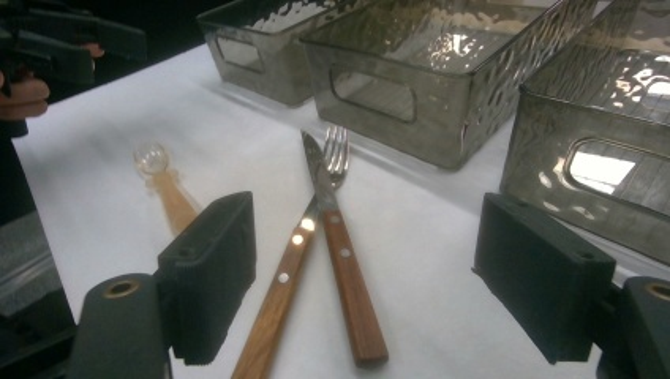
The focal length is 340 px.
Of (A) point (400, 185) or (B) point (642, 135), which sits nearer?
(B) point (642, 135)

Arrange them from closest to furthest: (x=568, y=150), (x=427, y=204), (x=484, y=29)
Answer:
(x=568, y=150), (x=427, y=204), (x=484, y=29)

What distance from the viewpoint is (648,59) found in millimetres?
318

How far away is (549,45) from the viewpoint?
278 mm

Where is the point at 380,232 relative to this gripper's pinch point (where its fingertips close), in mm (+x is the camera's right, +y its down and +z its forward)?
(21, 19, 108)

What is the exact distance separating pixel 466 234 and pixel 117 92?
47.1 cm

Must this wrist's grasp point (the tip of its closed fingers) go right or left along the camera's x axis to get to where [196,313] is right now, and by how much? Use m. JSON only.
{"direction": "left", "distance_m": 0.037}

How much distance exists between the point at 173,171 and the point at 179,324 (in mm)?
261

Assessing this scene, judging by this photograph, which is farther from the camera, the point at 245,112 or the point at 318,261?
the point at 245,112

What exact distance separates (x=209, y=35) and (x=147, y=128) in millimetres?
126

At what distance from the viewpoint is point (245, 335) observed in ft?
0.604

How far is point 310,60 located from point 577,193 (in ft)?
0.703

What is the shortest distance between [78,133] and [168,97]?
10.5cm

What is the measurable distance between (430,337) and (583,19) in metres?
0.338

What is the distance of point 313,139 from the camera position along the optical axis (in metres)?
0.291

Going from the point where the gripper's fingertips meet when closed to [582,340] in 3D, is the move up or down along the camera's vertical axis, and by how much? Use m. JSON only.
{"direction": "down", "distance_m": 0.021}

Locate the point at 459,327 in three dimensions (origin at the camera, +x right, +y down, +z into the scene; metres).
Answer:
(0.062, 0.068, 0.170)

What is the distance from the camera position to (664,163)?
0.149 m

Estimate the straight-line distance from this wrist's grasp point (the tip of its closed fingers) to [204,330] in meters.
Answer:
0.059

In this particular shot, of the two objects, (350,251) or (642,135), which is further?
(350,251)

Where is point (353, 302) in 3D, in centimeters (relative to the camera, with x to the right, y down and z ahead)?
(1.0, 5.8, 17.6)

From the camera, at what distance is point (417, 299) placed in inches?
7.26

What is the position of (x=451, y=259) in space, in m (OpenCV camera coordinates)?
(0.068, 0.040, 0.199)

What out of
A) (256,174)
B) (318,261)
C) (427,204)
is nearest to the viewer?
(318,261)

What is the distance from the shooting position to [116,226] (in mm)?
262

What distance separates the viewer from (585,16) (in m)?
0.320

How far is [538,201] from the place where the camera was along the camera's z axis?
0.206 metres
